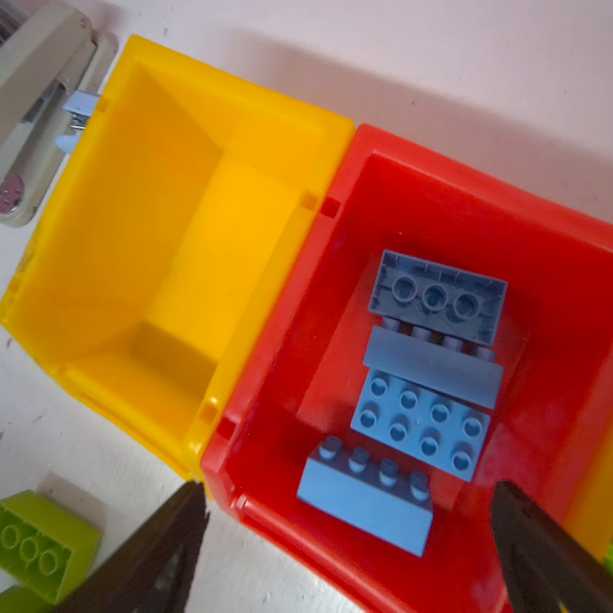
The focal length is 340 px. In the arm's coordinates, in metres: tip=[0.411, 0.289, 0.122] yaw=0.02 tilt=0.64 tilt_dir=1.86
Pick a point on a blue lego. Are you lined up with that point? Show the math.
Blue lego: at (360, 490)
Spot straight below the gripper: (373, 435)
Gap right in the image ≈ -0.004 m
Gap up in the image ≈ -0.021 m
Image right, in the arm's axes = (cos(yaw), sin(yaw)) = (cos(0.02), sin(0.02)) = (1.000, 0.020)
Image up, in the arm's axes = (-sin(yaw), cos(yaw)) = (-0.020, 1.000)
Move = gap right · image right + gap up · image up = -0.004 · (1.000, 0.020) + (-0.021) · (-0.020, 1.000) = (-0.004, -0.021) m
Goal = tip + move = (0.411, 0.289) + (-0.004, -0.021) = (0.407, 0.268) m
Distance to move = √((-0.004)² + (-0.021)²) = 0.021 m
Lined up (within 0.02 m)? 0.021 ≥ 0.02, so no
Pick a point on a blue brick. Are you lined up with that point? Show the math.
Blue brick: at (425, 424)
Spot straight below the gripper: (373, 435)
Gap right in the image ≈ 0.026 m
Gap up in the image ≈ 0.005 m
Image right, in the arm's axes = (cos(yaw), sin(yaw)) = (cos(0.02), sin(0.02)) = (1.000, 0.020)
Image up, in the arm's axes = (-sin(yaw), cos(yaw)) = (-0.020, 1.000)
Move = gap right · image right + gap up · image up = 0.026 · (1.000, 0.020) + 0.005 · (-0.020, 1.000) = (0.026, 0.006) m
Goal = tip + move = (0.411, 0.289) + (0.026, 0.006) = (0.437, 0.295) m
Distance to move = √(0.026² + 0.006²) = 0.027 m
Lined up (within 0.02 m)? 0.027 ≥ 0.02, so no
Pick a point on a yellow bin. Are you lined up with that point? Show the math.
Yellow bin: at (187, 198)
Spot straight below the gripper: (373, 435)
Gap right in the image ≈ -0.119 m
Gap up in the image ≈ 0.131 m
Image right, in the arm's axes = (cos(yaw), sin(yaw)) = (cos(0.02), sin(0.02)) = (1.000, 0.020)
Image up, in the arm's axes = (-sin(yaw), cos(yaw)) = (-0.020, 1.000)
Move = gap right · image right + gap up · image up = -0.119 · (1.000, 0.020) + 0.131 · (-0.020, 1.000) = (-0.122, 0.129) m
Goal = tip + move = (0.411, 0.289) + (-0.122, 0.129) = (0.289, 0.418) m
Distance to move = √((-0.122)² + 0.129²) = 0.178 m
Lined up (within 0.02 m)? 0.178 ≥ 0.02, so no
